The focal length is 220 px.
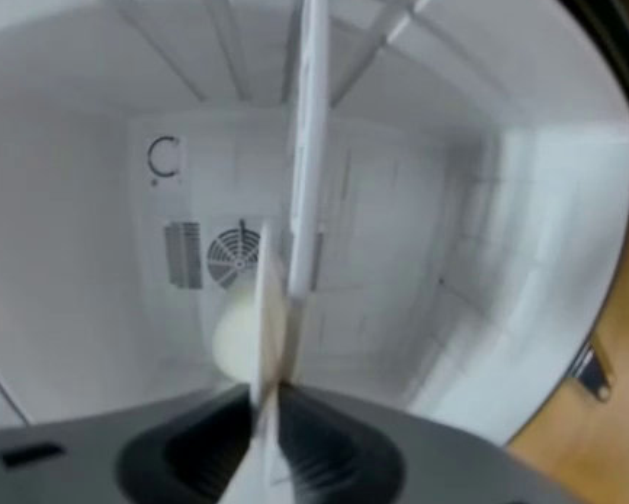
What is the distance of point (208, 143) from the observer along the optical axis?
0.201 m

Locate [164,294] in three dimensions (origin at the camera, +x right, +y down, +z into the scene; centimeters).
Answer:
(-19.0, 5.1, 23.3)

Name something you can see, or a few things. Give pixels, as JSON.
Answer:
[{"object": "plate", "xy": [302, 131]}]

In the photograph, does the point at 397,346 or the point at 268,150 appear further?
the point at 397,346

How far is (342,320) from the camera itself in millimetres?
288

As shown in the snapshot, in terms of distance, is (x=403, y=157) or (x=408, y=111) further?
(x=403, y=157)

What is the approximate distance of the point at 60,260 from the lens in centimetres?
9.8

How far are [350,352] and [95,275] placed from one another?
33.7 cm

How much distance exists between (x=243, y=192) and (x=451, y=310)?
10.44 inches

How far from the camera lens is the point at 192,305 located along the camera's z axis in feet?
0.806

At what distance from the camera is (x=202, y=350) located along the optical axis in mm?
266

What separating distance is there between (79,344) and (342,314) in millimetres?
296

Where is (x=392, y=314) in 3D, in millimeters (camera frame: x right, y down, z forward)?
(111, 84, 297)

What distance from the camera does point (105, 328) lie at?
0.476 feet

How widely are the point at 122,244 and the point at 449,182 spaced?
380 millimetres

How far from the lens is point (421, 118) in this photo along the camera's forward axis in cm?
19.2

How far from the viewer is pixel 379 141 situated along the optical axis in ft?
0.753

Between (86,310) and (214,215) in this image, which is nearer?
(86,310)
